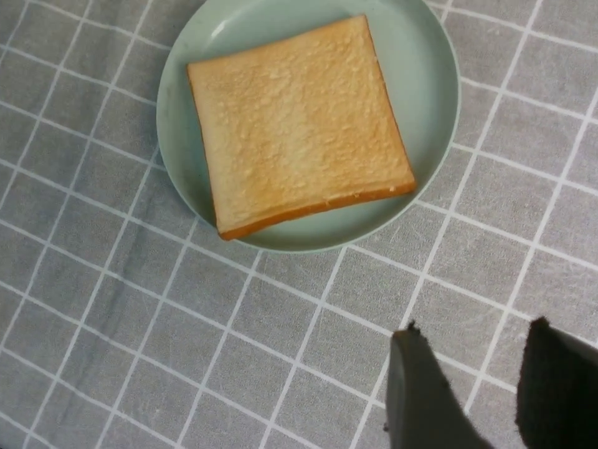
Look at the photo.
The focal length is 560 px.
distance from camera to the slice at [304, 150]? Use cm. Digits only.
32.0
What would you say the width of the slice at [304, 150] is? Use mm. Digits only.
108
